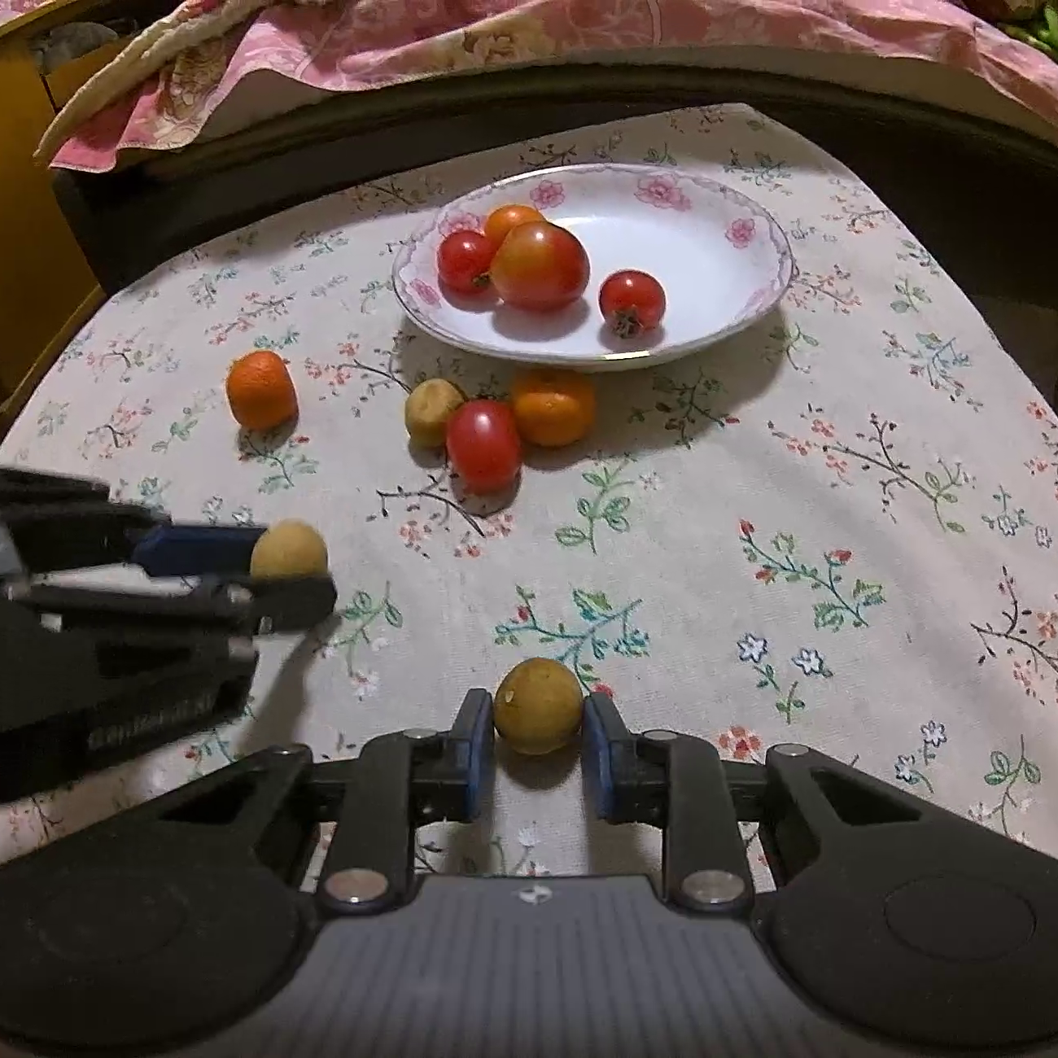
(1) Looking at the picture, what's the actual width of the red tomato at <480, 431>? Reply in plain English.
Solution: Somewhere near 2.6 centimeters.
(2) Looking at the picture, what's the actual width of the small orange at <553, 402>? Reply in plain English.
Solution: Somewhere near 3.0 centimeters.
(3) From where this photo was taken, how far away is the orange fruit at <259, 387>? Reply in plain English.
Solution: Somewhere near 23.5 centimeters.
